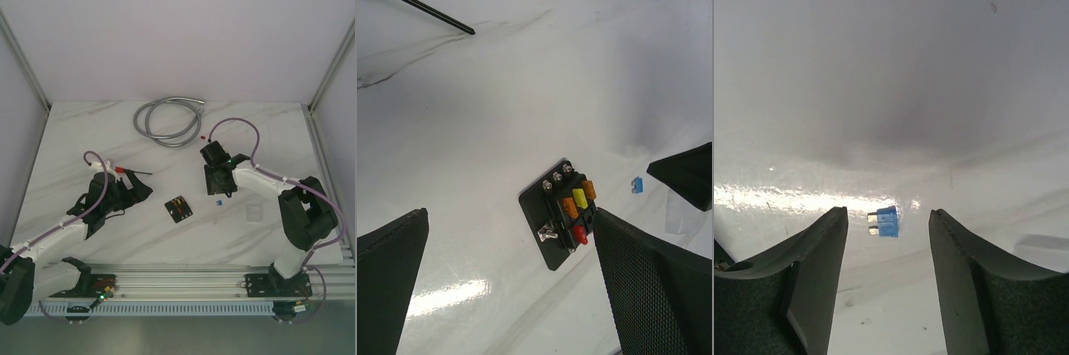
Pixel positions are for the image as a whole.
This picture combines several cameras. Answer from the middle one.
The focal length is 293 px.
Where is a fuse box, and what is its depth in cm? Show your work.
Pixel: (558, 221)
Edges: (534, 182), (586, 244)
Apparent size = sqrt((586 - 534)^2 + (244 - 182)^2) = 81 px
Physical size ≈ 7.4 cm
Distance from the camera = focal length * physical size / apparent size = 293 * 7.4 / 81 = 26.8 cm
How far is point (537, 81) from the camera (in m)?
0.260
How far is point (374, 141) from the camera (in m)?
0.179
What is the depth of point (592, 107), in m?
0.310
